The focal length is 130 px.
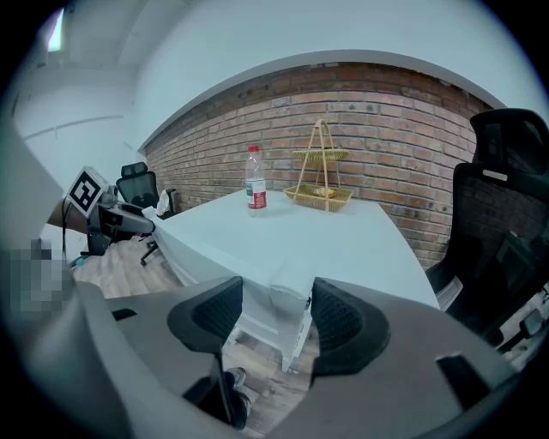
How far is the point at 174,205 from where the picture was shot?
1419mm

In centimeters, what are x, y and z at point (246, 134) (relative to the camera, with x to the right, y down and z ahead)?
(-18.1, -50.3, 71.9)

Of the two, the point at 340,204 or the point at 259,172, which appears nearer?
the point at 259,172

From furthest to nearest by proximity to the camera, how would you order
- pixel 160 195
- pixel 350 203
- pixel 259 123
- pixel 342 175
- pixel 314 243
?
pixel 160 195, pixel 259 123, pixel 342 175, pixel 350 203, pixel 314 243

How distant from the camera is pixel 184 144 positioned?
99.9cm

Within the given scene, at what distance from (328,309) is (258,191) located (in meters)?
0.36

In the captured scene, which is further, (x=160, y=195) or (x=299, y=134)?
(x=160, y=195)

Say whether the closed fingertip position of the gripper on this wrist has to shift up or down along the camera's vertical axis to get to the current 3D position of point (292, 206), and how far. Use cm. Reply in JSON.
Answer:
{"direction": "up", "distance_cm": 9.0}

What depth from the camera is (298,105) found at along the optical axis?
0.54m

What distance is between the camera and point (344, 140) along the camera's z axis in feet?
1.71

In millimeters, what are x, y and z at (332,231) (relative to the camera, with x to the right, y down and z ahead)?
(154, 43, 337)

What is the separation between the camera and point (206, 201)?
112.3cm

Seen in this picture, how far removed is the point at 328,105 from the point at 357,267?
2.272 feet

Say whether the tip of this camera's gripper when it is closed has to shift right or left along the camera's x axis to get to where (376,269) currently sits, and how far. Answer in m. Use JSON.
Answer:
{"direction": "right", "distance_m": 0.155}

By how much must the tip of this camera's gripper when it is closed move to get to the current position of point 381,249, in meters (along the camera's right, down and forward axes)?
(0.251, 0.027, 0.142)

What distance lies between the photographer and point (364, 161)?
0.52 metres

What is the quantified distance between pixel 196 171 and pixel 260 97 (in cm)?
82.8

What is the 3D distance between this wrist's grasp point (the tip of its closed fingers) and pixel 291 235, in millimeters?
225

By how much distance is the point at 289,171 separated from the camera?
2.287 ft

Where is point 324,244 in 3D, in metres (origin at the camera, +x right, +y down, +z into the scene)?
(0.111, 0.067, 0.283)

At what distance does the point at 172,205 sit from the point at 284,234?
5.458ft

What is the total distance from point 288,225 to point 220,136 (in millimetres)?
854

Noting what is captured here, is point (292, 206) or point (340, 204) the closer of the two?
point (340, 204)

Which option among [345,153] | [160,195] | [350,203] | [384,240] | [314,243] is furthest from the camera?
[160,195]

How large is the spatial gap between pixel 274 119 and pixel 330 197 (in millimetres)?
515

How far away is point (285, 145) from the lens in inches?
25.70

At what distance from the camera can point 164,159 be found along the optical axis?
4.162 feet
